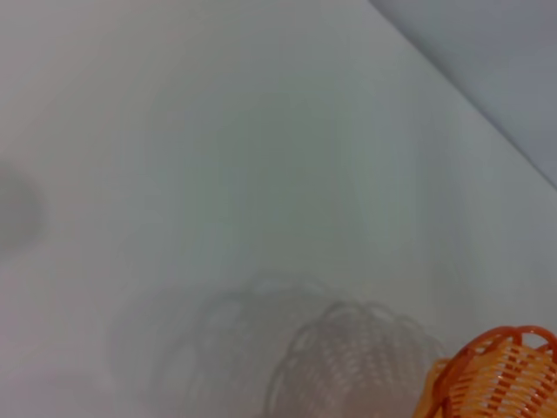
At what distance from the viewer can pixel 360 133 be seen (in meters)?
0.329

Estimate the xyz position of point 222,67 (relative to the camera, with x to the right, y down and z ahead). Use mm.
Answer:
(-24, -68, 252)

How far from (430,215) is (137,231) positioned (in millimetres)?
233

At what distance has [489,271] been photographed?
411mm

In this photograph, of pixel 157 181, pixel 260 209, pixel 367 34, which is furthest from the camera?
pixel 367 34

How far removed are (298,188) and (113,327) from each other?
4.87 inches

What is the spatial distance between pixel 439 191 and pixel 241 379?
0.777 feet

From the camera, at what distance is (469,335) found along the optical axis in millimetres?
357

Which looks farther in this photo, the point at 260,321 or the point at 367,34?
the point at 367,34

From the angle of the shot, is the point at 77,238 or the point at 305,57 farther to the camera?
the point at 305,57

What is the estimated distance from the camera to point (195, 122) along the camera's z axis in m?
0.229

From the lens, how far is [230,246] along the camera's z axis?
223 mm

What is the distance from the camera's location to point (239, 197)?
23.6 centimetres

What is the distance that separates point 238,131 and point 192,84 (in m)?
0.030

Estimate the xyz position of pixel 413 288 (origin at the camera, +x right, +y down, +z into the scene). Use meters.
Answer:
(0.086, 0.047, 0.323)

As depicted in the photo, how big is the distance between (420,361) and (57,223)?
21.9cm

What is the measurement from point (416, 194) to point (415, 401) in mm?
135

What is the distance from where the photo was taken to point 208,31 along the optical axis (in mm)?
252

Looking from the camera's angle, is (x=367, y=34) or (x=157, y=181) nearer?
(x=157, y=181)

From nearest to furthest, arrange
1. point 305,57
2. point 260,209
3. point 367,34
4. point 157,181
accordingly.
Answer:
1. point 157,181
2. point 260,209
3. point 305,57
4. point 367,34

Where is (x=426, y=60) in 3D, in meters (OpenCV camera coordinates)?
(0.126, -0.124, 0.439)

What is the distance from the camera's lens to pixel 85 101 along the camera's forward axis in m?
0.193

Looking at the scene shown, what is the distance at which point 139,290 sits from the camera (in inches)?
7.35
